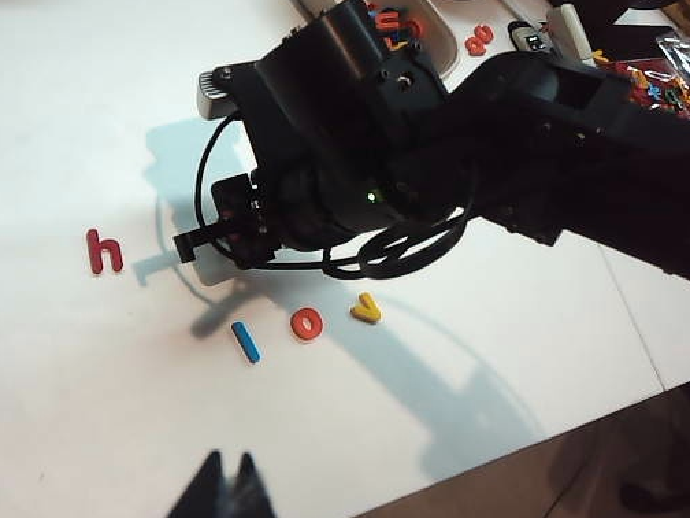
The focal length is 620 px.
Find the depth of the blue bar near (240,330).
Looking through the camera, the blue bar near (240,330) is about 450 mm away.

